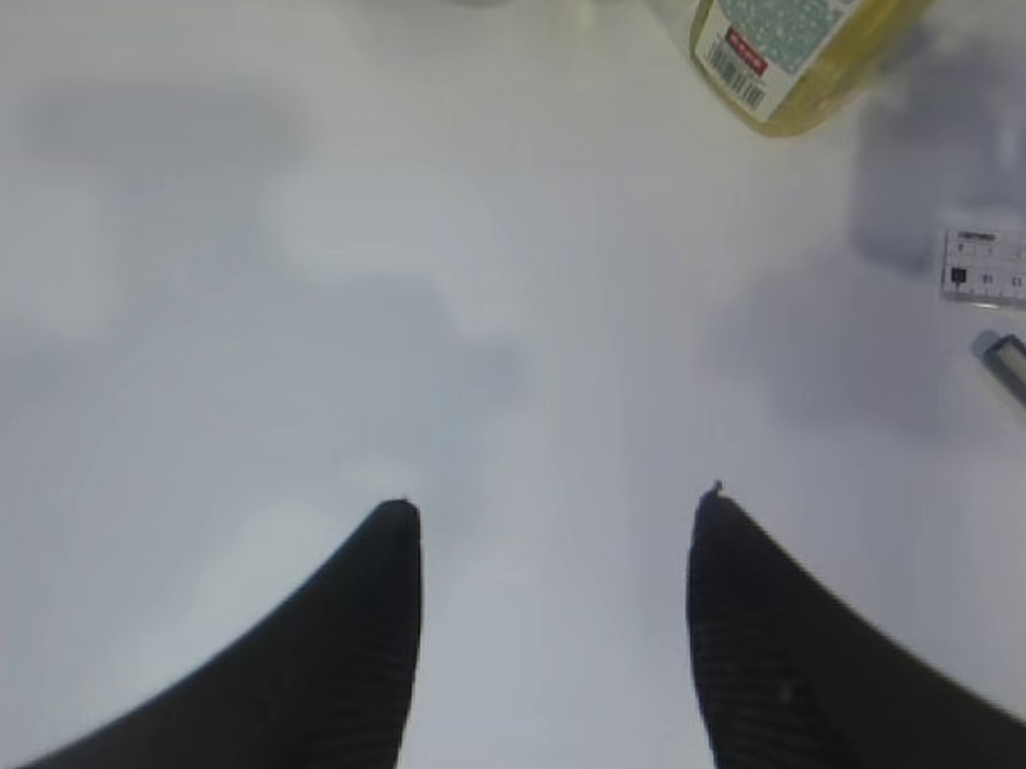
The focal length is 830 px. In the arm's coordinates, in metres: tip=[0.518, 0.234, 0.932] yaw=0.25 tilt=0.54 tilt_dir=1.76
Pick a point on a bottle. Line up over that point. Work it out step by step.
Bottle: at (788, 34)
Where the gripper would land: (530, 512)
Gap right in the image ≈ 0.075 m
Gap up in the image ≈ 0.143 m
Image right, in the arm's axes = (cos(yaw), sin(yaw)) = (cos(0.25), sin(0.25)) = (0.969, 0.247)
Image up, in the arm's axes = (-sin(yaw), cos(yaw)) = (-0.247, 0.969)
Move = gap right × image right + gap up × image up = 0.075 × (0.969, 0.247) + 0.143 × (-0.247, 0.969) = (0.037, 0.157) m
New position = tip + move = (0.518, 0.234) + (0.037, 0.157) = (0.555, 0.391) m
Distance to move = √(0.037² + 0.157²) = 0.161 m
Lined up before moving (within 0.02 m)? 0.161 ≥ 0.02, so no
